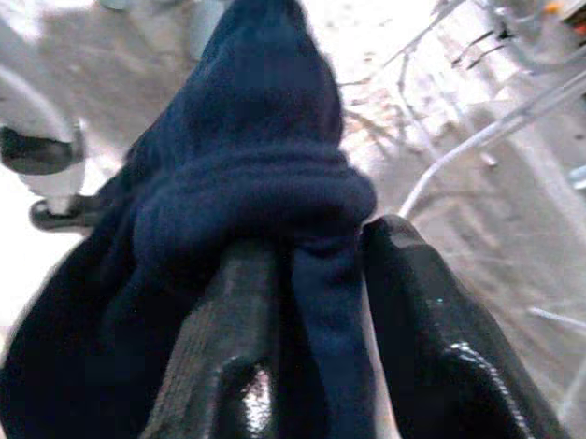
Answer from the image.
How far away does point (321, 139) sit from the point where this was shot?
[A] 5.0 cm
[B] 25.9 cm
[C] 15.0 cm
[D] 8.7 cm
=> D
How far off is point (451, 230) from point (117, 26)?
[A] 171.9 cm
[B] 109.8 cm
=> B
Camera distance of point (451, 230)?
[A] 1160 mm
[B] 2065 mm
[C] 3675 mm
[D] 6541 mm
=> A
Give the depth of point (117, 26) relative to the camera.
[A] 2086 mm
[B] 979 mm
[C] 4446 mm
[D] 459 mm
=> B
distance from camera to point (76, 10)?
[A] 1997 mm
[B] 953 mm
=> B
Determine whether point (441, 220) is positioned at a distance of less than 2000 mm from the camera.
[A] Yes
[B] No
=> A
